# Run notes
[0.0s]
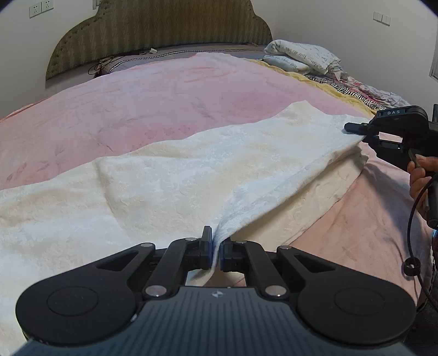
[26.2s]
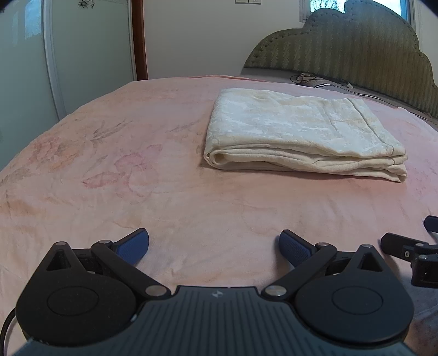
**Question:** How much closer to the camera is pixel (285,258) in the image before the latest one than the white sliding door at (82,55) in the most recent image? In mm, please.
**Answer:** 602 mm.

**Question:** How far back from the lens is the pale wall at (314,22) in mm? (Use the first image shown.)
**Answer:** Around 1313 mm.

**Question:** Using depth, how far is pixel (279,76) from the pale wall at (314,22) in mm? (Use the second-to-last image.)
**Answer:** Around 1584 mm.

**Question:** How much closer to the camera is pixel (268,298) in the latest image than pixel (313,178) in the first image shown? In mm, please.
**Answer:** 140 mm.

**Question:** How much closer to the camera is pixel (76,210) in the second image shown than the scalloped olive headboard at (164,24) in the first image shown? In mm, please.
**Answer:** 951 mm.

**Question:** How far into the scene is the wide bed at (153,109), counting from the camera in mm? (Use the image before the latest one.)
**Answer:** Around 350 mm.

